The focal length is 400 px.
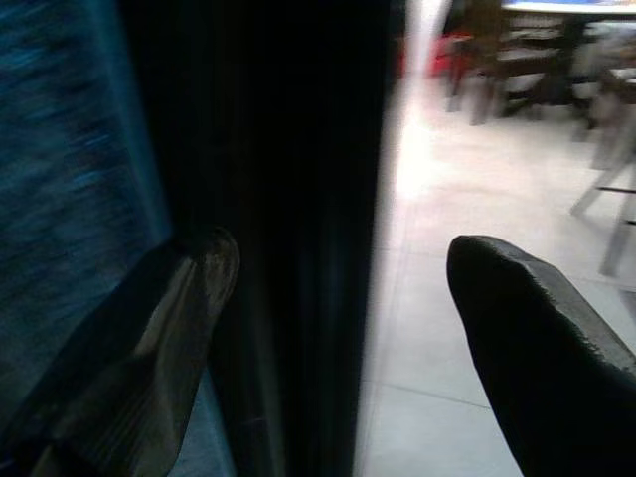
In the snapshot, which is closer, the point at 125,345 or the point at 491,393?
the point at 125,345

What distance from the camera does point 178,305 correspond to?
66 millimetres

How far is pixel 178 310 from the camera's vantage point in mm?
66

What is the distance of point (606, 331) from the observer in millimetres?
62

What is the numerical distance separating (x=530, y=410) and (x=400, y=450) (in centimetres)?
89.5

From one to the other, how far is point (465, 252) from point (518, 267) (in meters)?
0.019

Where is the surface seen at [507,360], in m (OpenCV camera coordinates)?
(0.035, 0.023, 0.074)

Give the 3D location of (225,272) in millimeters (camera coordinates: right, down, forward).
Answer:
(-21, 9, 91)

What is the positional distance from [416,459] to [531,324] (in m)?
0.901

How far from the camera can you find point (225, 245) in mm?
90

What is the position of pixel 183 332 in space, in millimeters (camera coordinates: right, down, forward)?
(-22, 16, 68)

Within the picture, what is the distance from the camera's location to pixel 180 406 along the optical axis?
6.8 centimetres

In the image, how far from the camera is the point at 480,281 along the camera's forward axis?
0.284 feet

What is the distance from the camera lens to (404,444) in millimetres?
850

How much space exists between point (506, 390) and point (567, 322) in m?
0.019

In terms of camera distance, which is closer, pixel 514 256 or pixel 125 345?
pixel 125 345

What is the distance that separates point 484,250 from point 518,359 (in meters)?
0.024

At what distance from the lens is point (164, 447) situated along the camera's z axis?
6.3cm

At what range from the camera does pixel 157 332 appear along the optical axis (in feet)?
0.198
